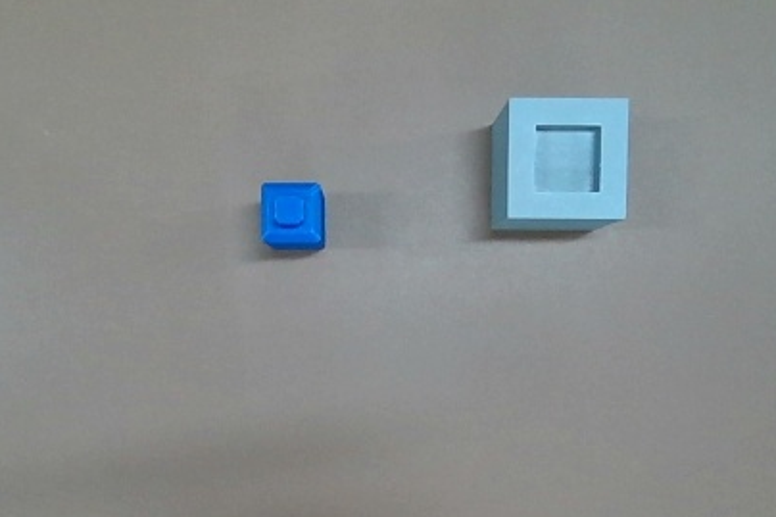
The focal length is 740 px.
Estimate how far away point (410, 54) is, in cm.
62.3
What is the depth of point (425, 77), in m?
0.62
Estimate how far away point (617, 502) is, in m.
0.65
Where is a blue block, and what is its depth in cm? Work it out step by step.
Pixel: (559, 147)
Edges: (559, 98), (559, 229)
Span in pixels = 229 − 98 = 131 px
True span ≈ 9.7 cm
Depth = focal length × true span / span in pixels = 740 × 9.7 / 131 = 54.8 cm
